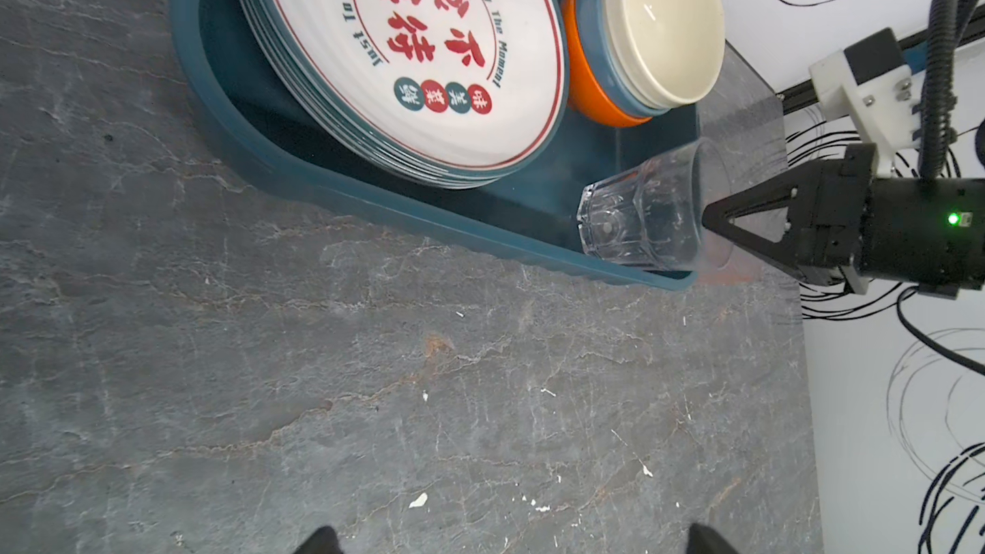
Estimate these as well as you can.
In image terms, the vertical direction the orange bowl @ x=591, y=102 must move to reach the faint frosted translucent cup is down.
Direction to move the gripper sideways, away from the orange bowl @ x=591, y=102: left.
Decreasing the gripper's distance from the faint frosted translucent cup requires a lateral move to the right.
